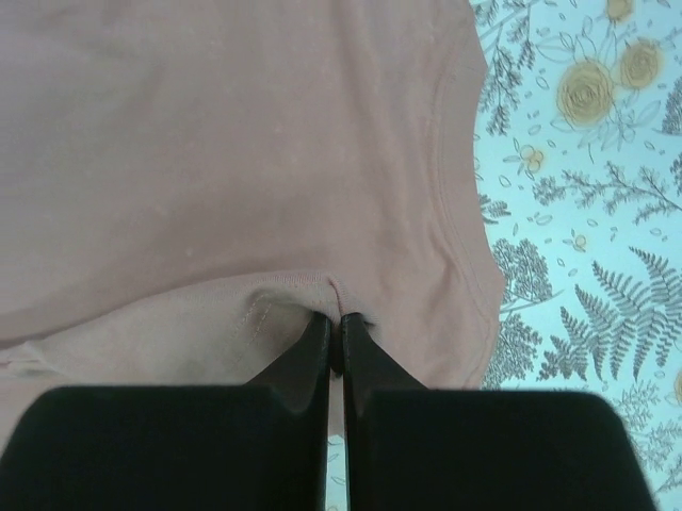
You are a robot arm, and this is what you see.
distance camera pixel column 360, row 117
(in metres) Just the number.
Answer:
0.236
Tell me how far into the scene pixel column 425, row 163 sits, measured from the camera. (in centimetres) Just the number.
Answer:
24.7
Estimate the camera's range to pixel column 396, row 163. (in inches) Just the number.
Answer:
9.6
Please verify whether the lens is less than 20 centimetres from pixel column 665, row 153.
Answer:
no
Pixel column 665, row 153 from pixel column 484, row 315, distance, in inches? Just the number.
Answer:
6.4
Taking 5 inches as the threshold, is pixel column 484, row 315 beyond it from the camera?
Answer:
yes
